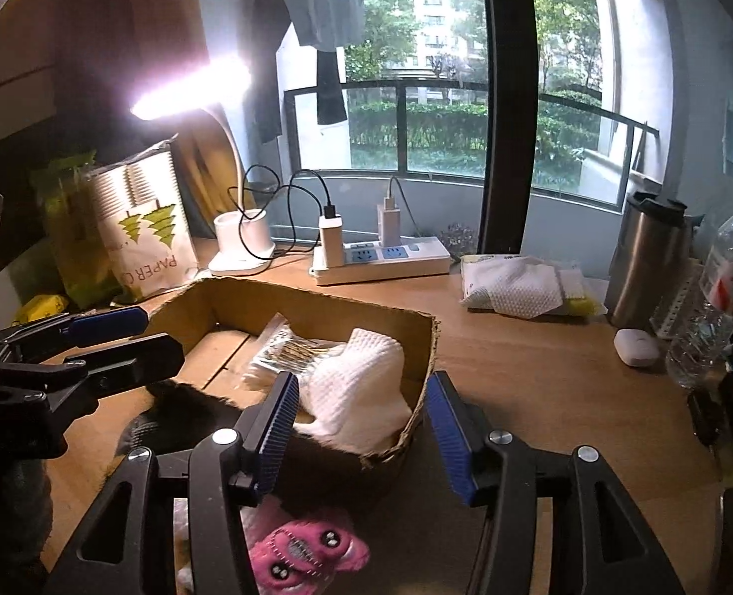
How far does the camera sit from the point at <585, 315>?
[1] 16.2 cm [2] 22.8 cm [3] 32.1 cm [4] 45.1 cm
3
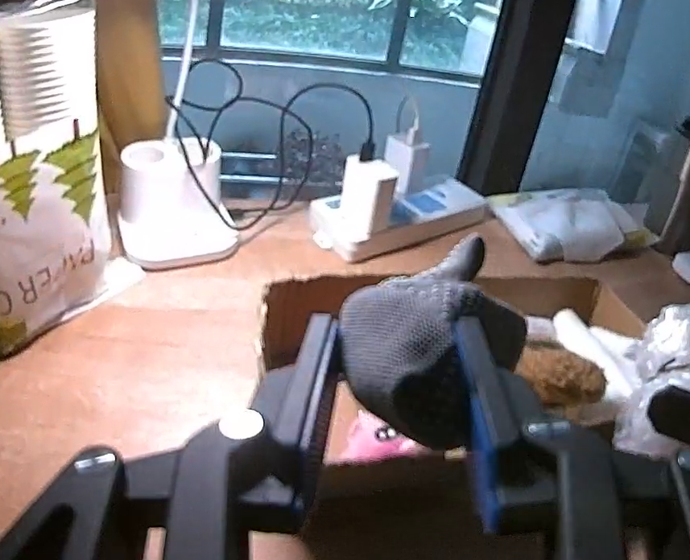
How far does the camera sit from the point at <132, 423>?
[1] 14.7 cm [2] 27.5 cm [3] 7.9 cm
2
